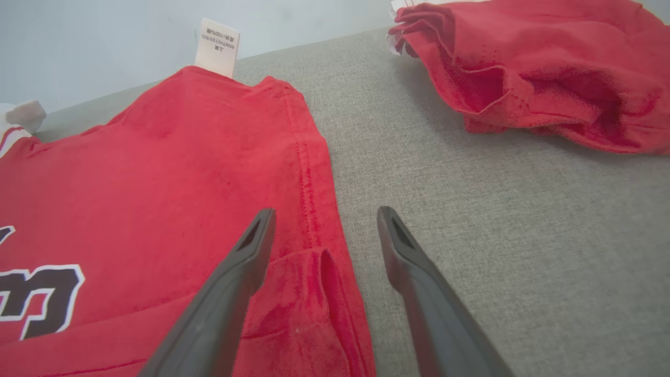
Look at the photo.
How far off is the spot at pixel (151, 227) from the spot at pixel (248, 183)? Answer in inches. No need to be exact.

That's roughly 2 inches.

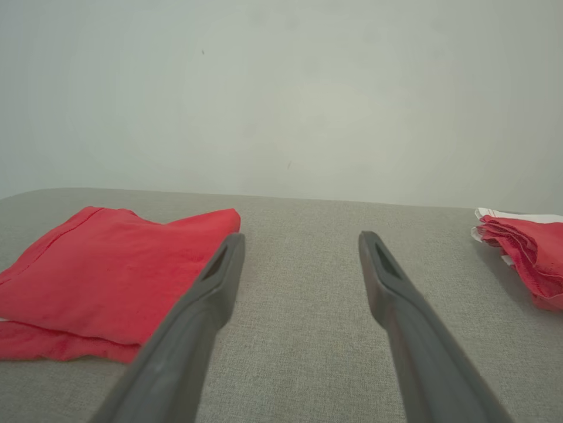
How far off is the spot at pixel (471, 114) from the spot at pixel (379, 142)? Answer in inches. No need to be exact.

That's roughly 7 inches.

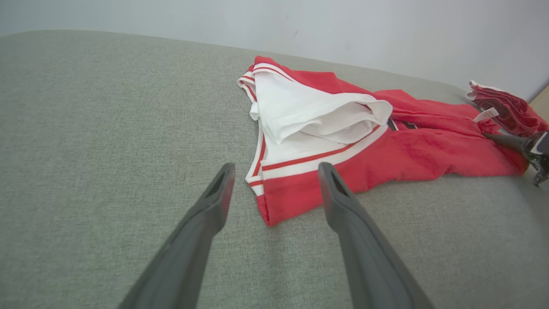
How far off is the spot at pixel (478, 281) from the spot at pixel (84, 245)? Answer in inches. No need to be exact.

That's roughly 11 inches.

